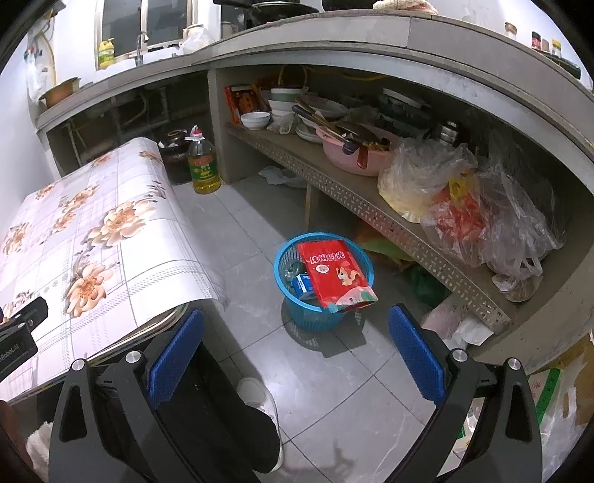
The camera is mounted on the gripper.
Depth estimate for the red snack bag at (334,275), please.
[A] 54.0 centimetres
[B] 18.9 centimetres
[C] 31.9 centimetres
A

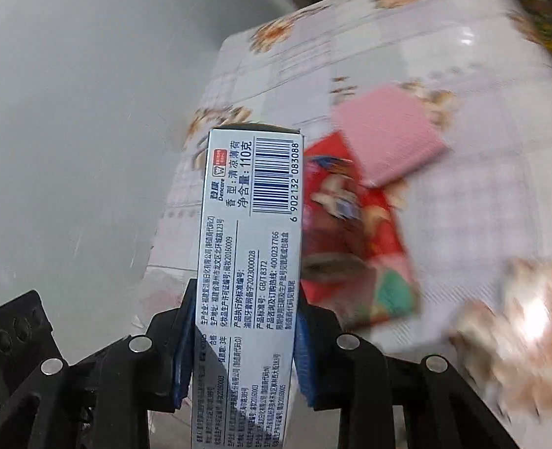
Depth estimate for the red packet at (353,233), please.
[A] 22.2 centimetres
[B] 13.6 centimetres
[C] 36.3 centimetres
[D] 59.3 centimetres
A

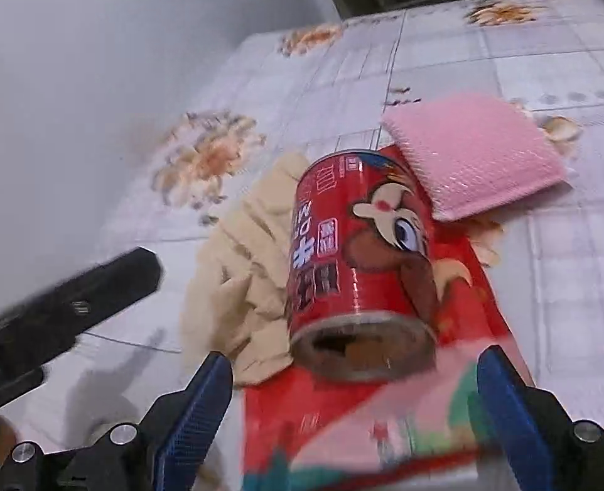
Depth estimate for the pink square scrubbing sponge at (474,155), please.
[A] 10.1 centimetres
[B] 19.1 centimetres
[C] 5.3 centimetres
B

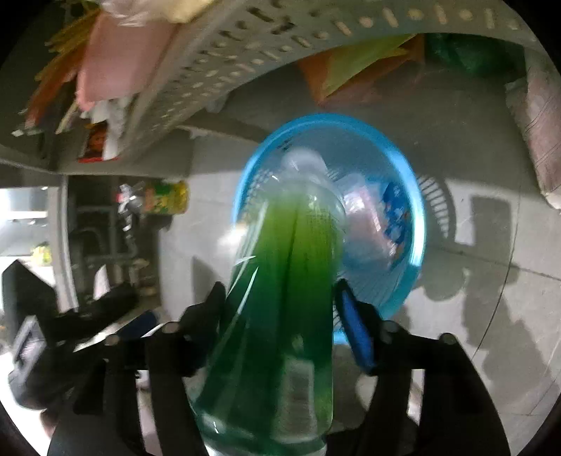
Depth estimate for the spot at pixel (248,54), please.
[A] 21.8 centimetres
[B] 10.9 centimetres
B

